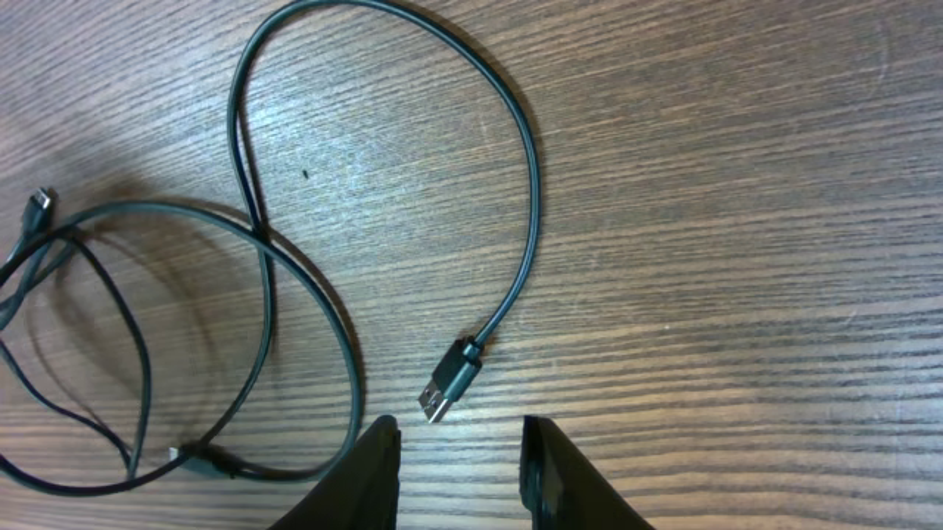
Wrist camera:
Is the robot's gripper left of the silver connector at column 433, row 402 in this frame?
no

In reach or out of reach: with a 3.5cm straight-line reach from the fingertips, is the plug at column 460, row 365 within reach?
no

